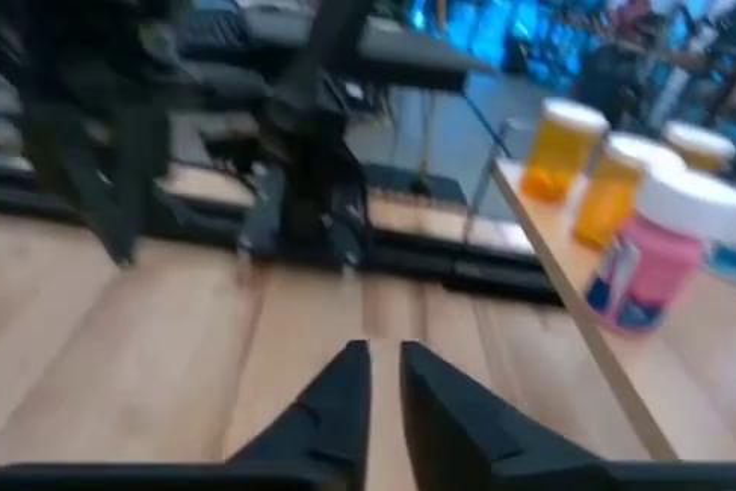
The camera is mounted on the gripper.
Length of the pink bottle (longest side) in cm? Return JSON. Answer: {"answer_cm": 8.8}
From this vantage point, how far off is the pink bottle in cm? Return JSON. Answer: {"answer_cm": 22.1}
